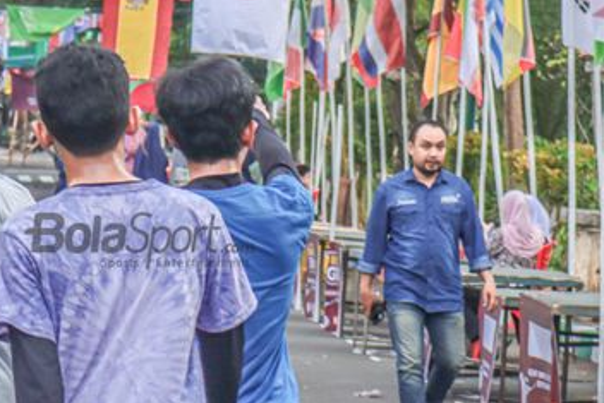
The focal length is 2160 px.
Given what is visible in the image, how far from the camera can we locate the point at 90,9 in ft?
168

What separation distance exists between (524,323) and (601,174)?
1166 mm

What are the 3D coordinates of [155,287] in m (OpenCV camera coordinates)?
(-0.30, 0.18, 4.44)

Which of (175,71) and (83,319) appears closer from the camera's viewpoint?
(83,319)

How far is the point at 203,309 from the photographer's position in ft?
15.1

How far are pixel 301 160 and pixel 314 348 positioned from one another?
17329 mm

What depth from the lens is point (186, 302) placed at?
4.49 metres

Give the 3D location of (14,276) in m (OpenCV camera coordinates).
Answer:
(-0.58, 0.15, 4.37)

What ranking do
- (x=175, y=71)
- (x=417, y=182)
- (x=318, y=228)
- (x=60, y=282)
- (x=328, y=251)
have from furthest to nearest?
(x=318, y=228)
(x=328, y=251)
(x=417, y=182)
(x=175, y=71)
(x=60, y=282)

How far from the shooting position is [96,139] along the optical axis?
448 cm

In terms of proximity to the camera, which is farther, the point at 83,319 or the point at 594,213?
the point at 594,213

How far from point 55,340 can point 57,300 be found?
0.08m

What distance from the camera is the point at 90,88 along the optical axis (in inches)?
177

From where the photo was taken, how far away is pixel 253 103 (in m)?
5.65

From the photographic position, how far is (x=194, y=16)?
19.3m

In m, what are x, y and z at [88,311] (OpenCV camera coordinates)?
(-0.43, 0.22, 4.39)

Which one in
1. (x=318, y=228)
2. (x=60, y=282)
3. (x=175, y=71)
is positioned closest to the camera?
(x=60, y=282)

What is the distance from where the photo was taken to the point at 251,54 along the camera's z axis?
1921 cm

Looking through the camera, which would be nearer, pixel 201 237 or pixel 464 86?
pixel 201 237

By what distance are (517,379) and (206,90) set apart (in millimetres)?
11809

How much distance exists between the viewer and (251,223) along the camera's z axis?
599 cm

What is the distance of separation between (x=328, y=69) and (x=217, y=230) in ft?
80.3

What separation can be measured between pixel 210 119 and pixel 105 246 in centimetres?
124
